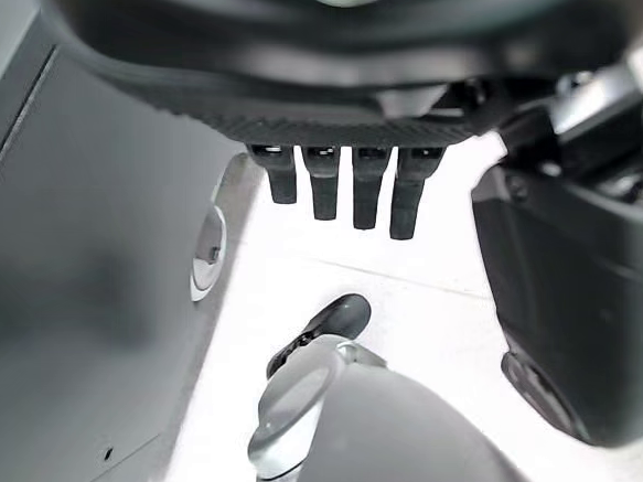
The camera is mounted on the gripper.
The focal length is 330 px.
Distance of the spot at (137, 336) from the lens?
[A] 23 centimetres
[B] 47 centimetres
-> A
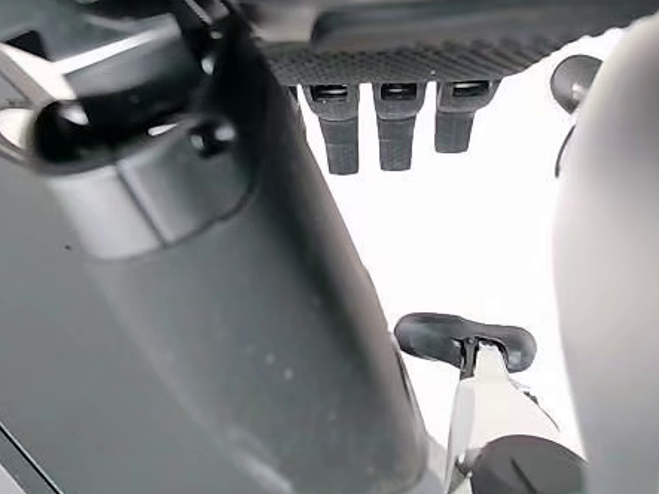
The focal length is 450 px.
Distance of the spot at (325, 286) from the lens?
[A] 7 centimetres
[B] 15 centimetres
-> A
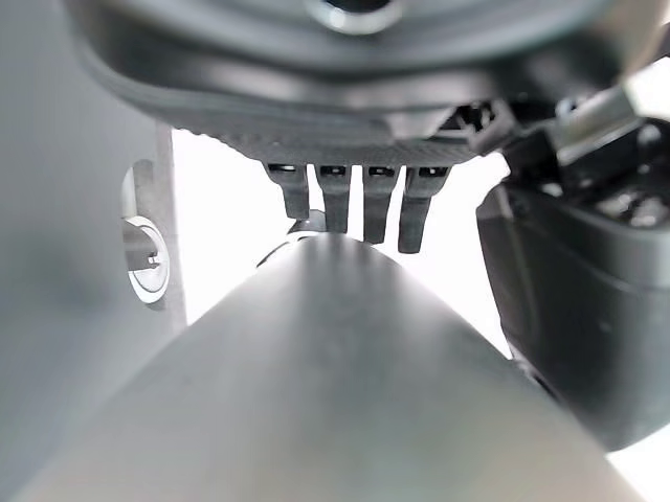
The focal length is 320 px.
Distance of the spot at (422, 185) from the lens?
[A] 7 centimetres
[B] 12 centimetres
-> B
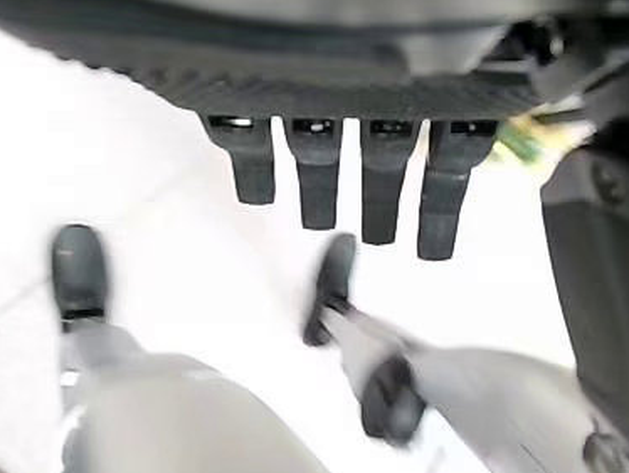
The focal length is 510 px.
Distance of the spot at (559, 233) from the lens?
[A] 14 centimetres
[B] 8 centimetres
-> B
